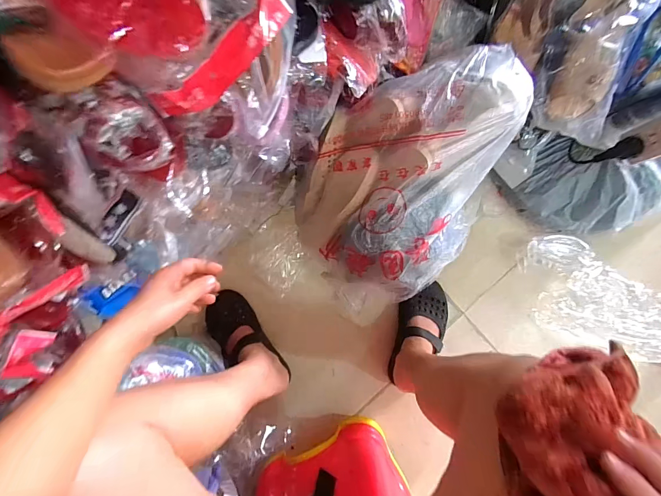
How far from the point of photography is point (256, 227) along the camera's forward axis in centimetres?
71.1

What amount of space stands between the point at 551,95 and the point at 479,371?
52.7 centimetres

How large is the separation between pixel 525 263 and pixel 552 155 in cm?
23.7

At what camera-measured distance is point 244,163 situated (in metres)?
0.556

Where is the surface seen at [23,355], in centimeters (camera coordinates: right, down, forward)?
(-35.5, 12.4, 39.3)

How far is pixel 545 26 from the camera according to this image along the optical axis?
0.569 meters

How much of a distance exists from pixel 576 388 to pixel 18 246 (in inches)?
22.91

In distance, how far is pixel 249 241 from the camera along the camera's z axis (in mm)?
714

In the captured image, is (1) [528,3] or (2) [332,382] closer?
(1) [528,3]

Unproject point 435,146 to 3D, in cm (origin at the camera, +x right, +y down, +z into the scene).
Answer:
(16.5, -15.9, 53.5)

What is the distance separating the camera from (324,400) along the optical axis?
0.743 m

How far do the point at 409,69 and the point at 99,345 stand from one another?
606 millimetres

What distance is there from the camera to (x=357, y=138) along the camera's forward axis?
23.03 inches

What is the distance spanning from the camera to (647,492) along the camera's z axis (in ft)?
0.699

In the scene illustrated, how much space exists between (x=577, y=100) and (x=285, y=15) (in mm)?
562

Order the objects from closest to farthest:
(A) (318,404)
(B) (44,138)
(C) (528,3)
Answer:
1. (B) (44,138)
2. (C) (528,3)
3. (A) (318,404)

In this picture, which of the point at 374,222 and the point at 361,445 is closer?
the point at 374,222

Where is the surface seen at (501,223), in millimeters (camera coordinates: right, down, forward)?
(387, -55, 770)

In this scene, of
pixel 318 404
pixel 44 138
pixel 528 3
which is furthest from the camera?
pixel 318 404

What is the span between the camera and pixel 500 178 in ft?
2.409

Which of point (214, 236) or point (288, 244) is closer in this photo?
point (214, 236)

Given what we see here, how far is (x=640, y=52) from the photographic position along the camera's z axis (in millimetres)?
596

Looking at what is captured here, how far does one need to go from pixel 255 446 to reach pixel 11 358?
0.470 meters
